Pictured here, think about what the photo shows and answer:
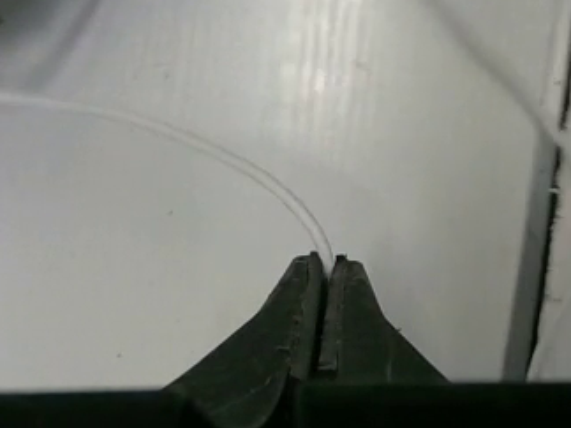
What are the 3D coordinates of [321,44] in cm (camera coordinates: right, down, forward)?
(1.2, -5.6, 22.6)

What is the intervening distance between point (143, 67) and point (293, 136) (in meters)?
0.056

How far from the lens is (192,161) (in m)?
0.238

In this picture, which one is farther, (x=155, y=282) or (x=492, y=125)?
(x=155, y=282)

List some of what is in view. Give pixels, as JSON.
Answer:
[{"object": "cable", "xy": [147, 127]}]

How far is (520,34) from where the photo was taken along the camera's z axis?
0.704 feet

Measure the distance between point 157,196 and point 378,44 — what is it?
90 mm

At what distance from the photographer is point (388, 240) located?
22.8 cm

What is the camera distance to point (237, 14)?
0.231 m

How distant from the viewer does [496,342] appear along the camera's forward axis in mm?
224

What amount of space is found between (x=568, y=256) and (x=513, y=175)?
0.103 ft

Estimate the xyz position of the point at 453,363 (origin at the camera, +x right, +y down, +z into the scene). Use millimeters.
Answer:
(56, 50, 228)

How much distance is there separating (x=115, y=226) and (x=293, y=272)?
0.124 m

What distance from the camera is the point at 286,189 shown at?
23.2 centimetres

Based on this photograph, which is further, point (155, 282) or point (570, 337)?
point (155, 282)

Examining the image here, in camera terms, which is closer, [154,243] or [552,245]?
[552,245]

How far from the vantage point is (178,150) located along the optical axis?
23.8cm

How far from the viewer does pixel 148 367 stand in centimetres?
24.7
